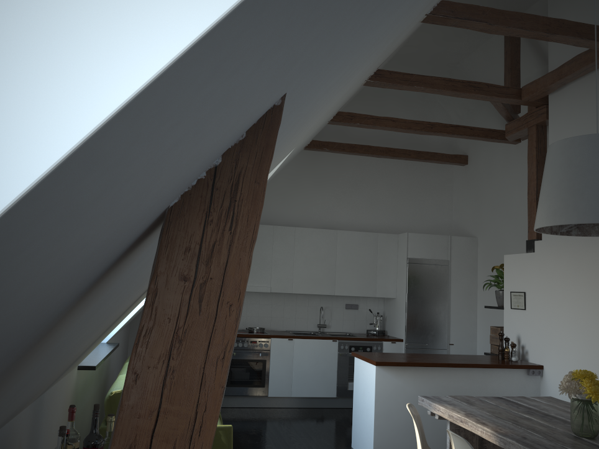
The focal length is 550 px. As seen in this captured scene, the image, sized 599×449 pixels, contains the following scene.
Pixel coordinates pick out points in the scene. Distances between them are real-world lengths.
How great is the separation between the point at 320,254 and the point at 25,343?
6.86 m

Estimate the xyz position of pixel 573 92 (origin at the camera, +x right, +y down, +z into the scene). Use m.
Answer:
(2.54, -1.22, 5.10)

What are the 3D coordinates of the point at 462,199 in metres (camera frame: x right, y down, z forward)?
(2.46, -0.38, 8.33)

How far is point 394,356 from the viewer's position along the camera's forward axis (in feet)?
17.8

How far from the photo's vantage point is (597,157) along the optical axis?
3.01m

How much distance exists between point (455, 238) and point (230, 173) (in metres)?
7.24

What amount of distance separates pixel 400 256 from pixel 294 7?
7.43 metres

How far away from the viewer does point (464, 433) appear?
3929 mm

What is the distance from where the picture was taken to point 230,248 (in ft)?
2.88

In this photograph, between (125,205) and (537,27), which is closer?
(125,205)

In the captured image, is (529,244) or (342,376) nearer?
(529,244)

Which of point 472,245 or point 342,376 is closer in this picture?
point 342,376

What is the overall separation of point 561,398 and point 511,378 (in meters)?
0.44

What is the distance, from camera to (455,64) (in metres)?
7.75

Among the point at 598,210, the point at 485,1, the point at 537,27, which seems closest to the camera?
the point at 598,210

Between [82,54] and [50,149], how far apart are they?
0.20ft

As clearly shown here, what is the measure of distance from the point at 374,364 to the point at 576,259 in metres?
2.02

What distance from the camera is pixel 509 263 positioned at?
19.4 feet

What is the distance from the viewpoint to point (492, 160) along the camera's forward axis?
759cm

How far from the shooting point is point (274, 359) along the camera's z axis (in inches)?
278

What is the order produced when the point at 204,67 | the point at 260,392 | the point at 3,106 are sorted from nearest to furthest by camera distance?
1. the point at 3,106
2. the point at 204,67
3. the point at 260,392

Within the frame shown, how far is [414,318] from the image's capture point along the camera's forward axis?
747 cm

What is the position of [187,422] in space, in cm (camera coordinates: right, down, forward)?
(-17, 30, 84)
